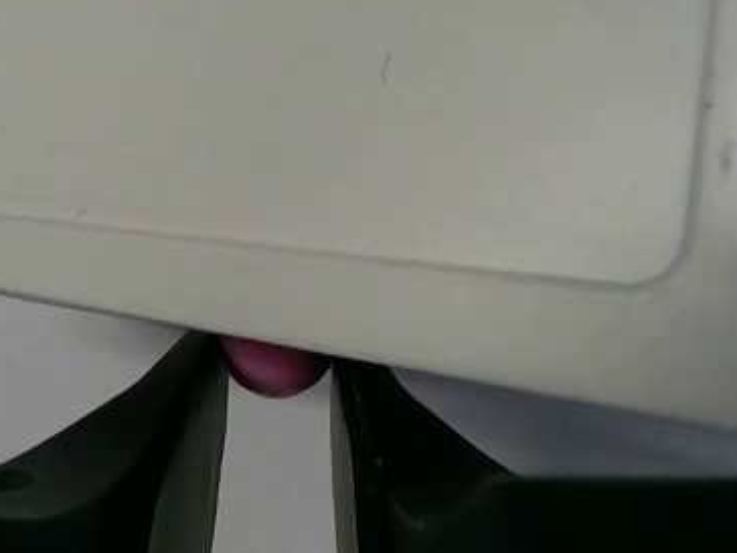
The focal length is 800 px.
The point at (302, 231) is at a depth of three inches.
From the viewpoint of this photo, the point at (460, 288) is three inches away.
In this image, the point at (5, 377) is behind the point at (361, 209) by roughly ten inches.
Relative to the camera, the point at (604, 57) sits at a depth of three inches.
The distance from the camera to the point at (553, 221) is three inches.
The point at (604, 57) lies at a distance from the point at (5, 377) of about thirteen inches.
